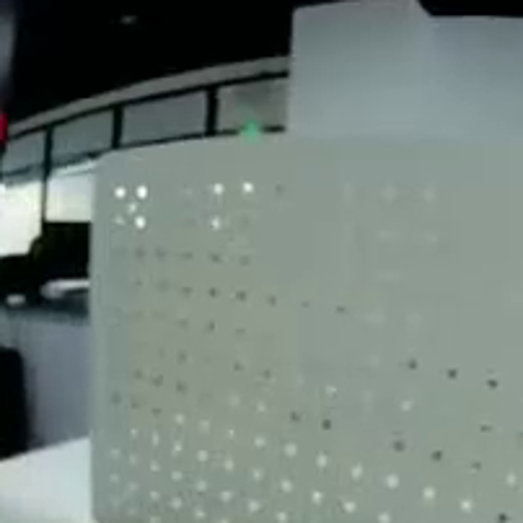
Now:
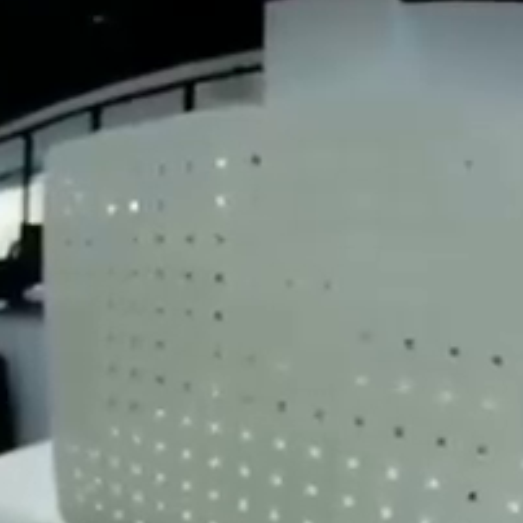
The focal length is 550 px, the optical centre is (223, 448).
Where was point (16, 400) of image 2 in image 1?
[32, 396]
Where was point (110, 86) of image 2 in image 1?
[134, 86]
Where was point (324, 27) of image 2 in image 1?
[353, 38]
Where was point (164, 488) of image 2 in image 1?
[202, 496]
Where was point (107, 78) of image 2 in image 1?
[133, 78]
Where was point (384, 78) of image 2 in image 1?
[409, 91]
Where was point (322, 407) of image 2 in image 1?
[366, 428]
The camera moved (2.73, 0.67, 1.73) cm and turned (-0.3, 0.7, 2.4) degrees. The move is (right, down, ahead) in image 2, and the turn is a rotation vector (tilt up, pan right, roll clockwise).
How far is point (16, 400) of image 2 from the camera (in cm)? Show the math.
In image 1: (32, 396)
Lens distortion: too large to triangulate
Depth by eye ≈ 258.1 cm
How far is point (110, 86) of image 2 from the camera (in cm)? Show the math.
In image 1: (134, 86)
Lens distortion: too large to triangulate
Depth by eye ≈ 387.0 cm
